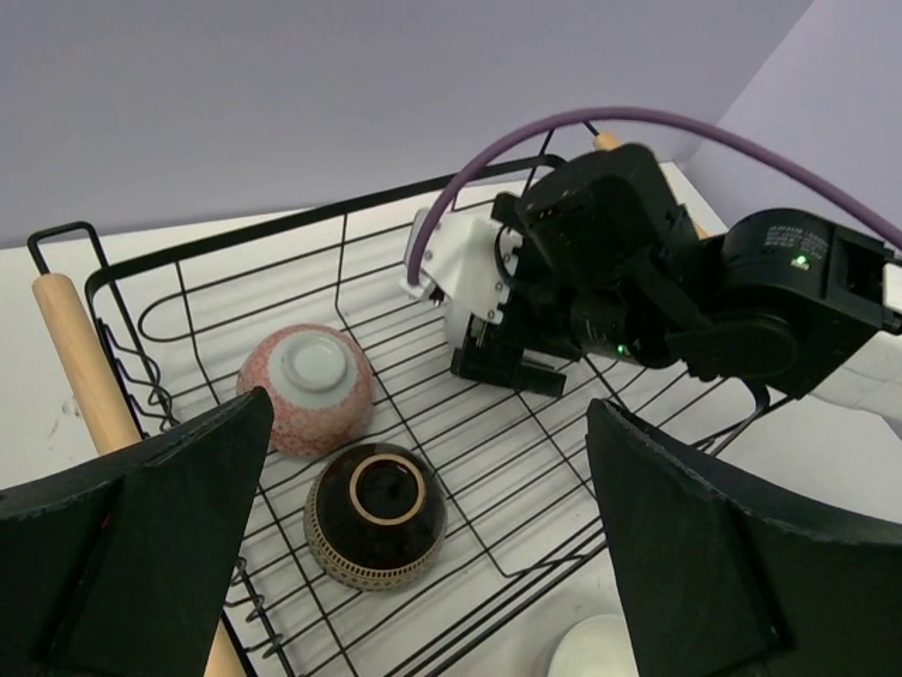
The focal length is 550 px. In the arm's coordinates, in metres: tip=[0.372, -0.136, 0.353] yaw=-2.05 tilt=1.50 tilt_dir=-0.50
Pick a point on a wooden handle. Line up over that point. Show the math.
Wooden handle: pixel (82, 370)
Going straight down, the gripper lands at: (322, 610)
Offset right in the image ≈ -0.143 m
Offset up in the image ≈ 0.070 m
Image right, in the arm's axes = (cos(yaw), sin(yaw)) = (cos(-2.05), sin(-2.05)) = (-0.461, -0.887)
Image up, in the arm's axes = (-sin(yaw), cos(yaw)) = (0.887, -0.461)
Move = offset right × image right + offset up × image up = -0.143 × (-0.461, -0.887) + 0.070 × (0.887, -0.461) = (0.128, 0.095) m
Goal = tip + move = (0.372, -0.136) + (0.128, 0.095) = (0.500, -0.041) m
Distance to move = √(0.128² + 0.095²) = 0.159 m
Lined up before the move (within 0.02 m)? 0.159 ≥ 0.02, so no
